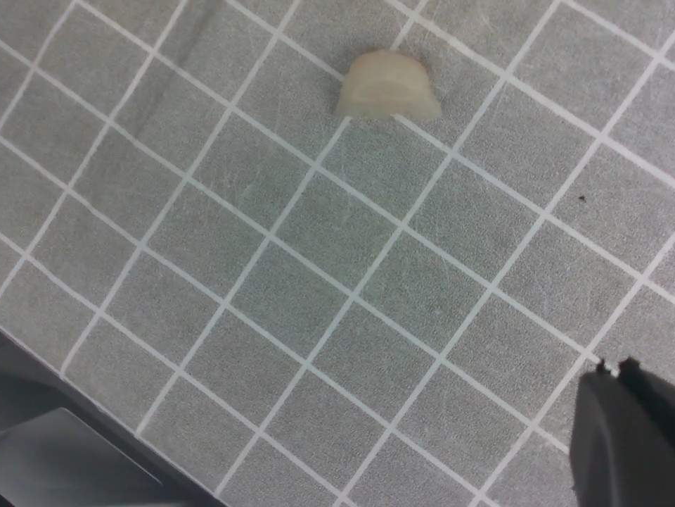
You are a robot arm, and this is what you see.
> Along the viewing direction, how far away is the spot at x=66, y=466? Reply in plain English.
In camera coordinates, the spot at x=66, y=466 has a depth of 42.7cm.
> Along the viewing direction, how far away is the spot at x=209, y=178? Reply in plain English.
In camera coordinates, the spot at x=209, y=178 has a depth of 30.3cm.
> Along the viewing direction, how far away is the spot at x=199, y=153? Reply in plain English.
In camera coordinates, the spot at x=199, y=153 has a depth of 30.4cm.
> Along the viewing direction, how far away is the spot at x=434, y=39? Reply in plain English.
In camera coordinates, the spot at x=434, y=39 has a depth of 28.2cm.
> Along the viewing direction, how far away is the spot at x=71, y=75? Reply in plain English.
In camera coordinates, the spot at x=71, y=75 has a depth of 31.6cm.
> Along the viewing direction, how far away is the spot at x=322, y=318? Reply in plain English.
In camera coordinates, the spot at x=322, y=318 has a depth of 29.4cm.
